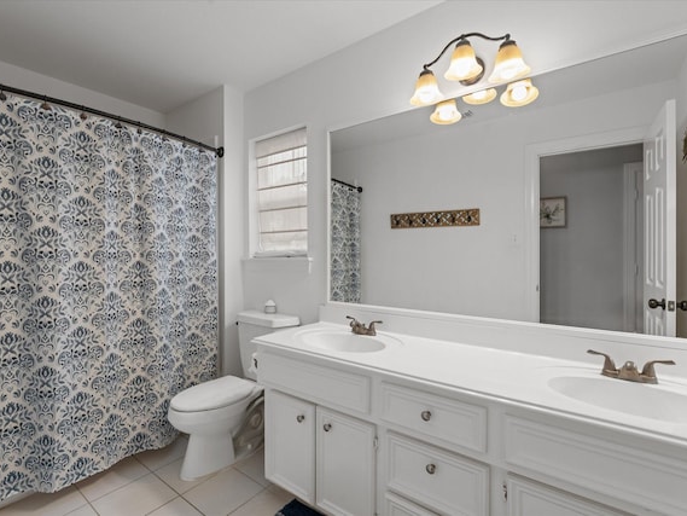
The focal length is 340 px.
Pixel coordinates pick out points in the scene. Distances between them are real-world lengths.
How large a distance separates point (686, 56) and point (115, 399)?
114 inches

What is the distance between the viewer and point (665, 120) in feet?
3.91

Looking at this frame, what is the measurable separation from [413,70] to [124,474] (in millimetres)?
2689

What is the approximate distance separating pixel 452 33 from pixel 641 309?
1403 mm

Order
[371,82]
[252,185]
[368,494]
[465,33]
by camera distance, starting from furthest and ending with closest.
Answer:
[252,185]
[371,82]
[465,33]
[368,494]

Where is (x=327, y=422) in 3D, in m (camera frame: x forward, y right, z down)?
(1.44, -0.07, 0.69)

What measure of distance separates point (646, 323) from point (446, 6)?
158 cm

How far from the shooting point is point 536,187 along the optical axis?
4.68 ft

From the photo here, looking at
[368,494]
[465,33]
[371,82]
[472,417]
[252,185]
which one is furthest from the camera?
[252,185]

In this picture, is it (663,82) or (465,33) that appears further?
(465,33)

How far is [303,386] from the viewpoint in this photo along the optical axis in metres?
1.50

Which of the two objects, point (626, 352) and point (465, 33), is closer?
point (626, 352)

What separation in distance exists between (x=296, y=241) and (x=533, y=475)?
1703mm

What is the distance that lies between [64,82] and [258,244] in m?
1.72

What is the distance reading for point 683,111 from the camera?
1.16 m

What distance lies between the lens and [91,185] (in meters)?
1.78

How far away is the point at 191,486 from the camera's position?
1806mm

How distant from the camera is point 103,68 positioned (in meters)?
2.16

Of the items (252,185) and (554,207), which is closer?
(554,207)

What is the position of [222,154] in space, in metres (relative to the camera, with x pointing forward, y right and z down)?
(2.41, -0.86, -0.74)

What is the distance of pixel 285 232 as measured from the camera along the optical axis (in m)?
2.33

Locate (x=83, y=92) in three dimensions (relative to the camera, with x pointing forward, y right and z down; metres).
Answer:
(2.40, -1.86, -1.19)

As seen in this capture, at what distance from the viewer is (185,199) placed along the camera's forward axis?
2222 mm
